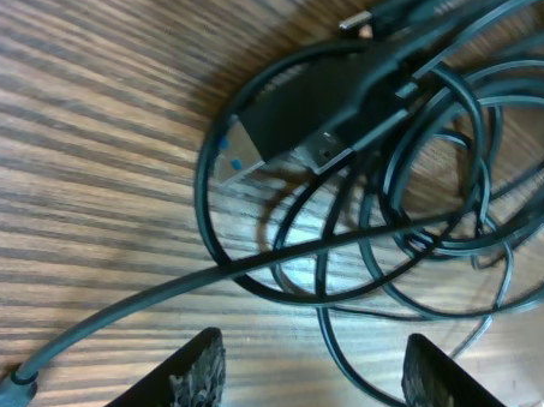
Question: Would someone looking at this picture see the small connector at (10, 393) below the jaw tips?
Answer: Yes.

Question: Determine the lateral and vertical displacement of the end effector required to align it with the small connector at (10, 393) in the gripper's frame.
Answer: Lining the jaws up with the small connector at (10, 393) requires a translation of 92 mm left and 27 mm down.

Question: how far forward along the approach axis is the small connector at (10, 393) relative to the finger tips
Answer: The forward offset of the small connector at (10, 393) from the gripper's fingertips along the approach axis is 9 mm.

